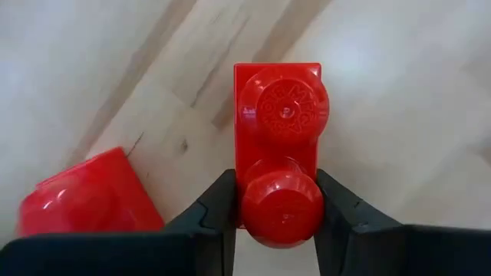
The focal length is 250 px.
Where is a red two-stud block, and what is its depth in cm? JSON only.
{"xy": [281, 100], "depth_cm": 7.4}
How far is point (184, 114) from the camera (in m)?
0.11
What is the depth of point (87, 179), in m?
0.09
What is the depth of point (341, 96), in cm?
10.8
